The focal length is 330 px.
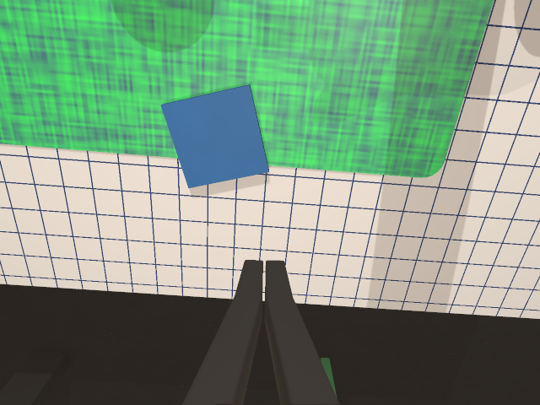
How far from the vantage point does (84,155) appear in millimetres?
299

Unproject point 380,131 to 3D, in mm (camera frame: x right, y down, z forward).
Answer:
(96, -62, 287)

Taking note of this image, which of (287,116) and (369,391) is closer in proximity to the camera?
(287,116)

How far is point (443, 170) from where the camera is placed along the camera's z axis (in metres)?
0.30

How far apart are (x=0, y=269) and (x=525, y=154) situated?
1.729 feet

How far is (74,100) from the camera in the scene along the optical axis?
0.912ft

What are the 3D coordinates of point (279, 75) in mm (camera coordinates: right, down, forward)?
(8, -103, 269)

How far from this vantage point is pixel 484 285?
355 mm

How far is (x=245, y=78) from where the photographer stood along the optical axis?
0.27 meters

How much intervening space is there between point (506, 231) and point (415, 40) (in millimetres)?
208

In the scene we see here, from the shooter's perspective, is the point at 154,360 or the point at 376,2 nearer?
the point at 376,2

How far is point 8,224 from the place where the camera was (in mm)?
327

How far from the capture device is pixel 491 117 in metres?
0.28

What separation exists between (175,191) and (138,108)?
0.08 meters

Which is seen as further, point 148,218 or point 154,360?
point 154,360

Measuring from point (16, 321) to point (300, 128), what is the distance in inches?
60.56

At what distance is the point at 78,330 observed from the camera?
132.2 centimetres
